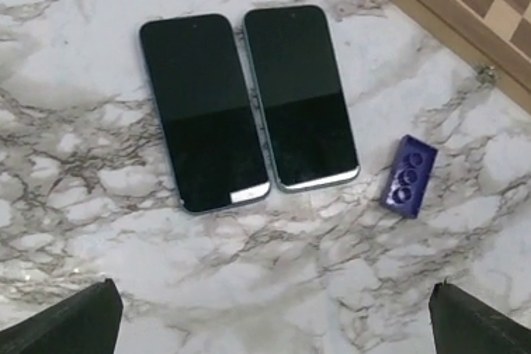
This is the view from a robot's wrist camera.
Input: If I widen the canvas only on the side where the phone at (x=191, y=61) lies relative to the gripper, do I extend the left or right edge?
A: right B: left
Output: B
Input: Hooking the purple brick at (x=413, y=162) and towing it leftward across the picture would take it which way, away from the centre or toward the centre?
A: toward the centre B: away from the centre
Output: A
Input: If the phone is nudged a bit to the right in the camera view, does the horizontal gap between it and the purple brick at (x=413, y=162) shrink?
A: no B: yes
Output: B
